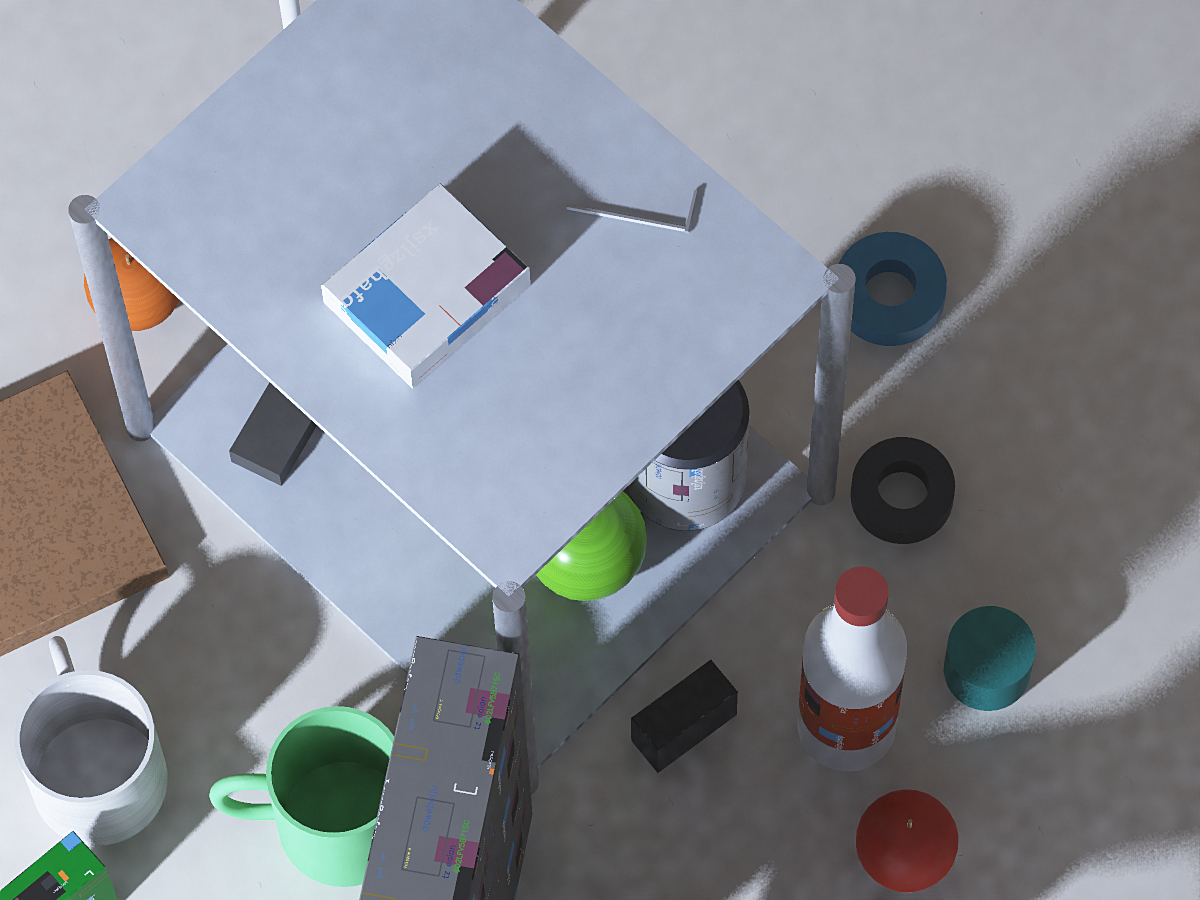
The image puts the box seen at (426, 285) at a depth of 2.64 m.
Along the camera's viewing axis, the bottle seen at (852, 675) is 2.75 m out.
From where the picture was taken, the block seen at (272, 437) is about 2.95 m away.
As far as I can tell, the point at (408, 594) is 2.93 m from the camera.
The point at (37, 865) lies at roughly 2.79 m from the camera.
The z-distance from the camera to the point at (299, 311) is 2.66 m.
